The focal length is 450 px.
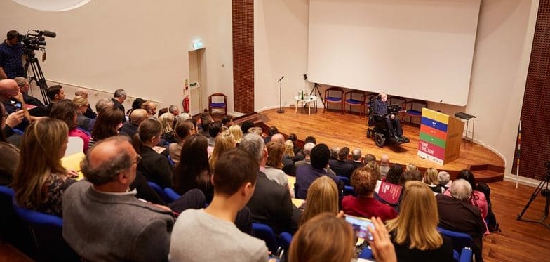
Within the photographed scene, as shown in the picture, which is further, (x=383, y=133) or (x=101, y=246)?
(x=383, y=133)

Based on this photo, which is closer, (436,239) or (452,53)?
(436,239)

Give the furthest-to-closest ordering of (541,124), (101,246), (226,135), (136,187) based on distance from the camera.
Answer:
(541,124) > (226,135) > (136,187) > (101,246)

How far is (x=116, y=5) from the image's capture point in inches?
326

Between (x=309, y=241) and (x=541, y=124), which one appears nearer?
(x=309, y=241)

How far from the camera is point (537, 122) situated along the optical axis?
7.43 meters

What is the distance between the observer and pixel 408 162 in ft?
26.1

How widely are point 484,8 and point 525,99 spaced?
2243 millimetres

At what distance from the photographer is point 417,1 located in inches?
369

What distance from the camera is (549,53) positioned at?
7101mm

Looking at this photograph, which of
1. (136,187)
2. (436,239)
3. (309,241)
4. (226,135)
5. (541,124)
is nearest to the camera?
(309,241)

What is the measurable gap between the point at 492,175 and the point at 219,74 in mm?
6847

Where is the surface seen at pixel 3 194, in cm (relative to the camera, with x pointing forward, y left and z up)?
(242, 145, -34)

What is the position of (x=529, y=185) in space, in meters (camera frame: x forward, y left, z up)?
(7.63, -4.35, -0.94)

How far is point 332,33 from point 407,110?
2.55 metres

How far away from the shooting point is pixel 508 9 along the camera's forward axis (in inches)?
324

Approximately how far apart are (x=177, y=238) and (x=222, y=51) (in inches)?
393

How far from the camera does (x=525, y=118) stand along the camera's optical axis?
7.54 meters

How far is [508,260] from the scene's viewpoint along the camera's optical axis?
16.8 feet

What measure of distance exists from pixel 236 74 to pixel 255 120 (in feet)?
5.01

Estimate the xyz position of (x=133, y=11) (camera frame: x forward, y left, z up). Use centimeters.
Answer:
(866, 271, 229)

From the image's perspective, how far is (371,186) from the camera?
3309 millimetres

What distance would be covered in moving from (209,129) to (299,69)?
6.46 m
